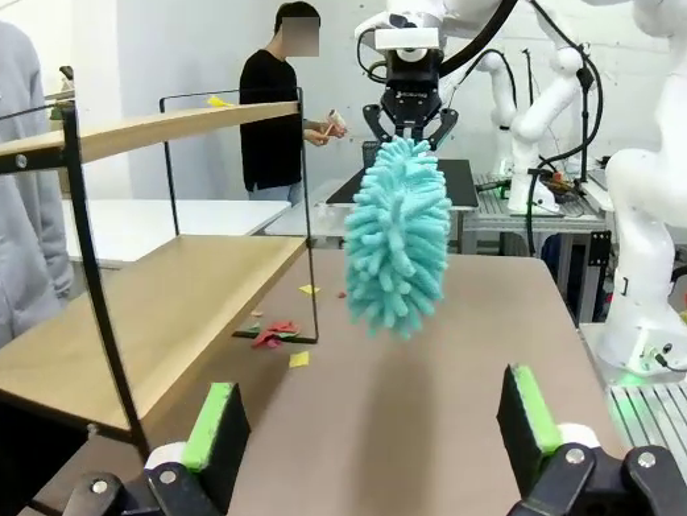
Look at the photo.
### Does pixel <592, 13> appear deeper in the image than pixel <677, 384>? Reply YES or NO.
YES

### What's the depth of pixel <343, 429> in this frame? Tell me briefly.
Pixel <343, 429> sits about 50.8 cm away.

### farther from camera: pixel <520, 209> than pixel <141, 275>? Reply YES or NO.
YES

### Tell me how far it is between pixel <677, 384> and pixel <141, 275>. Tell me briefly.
Somewhere around 89.7 cm.

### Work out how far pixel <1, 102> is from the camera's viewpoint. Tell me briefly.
Estimated at 58.6 cm.

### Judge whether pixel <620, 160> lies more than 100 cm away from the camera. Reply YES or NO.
NO

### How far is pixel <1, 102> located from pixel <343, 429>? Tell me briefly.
My estimate is 69.3 cm.

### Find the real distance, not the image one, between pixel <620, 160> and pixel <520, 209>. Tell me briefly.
Just about 103.7 cm.

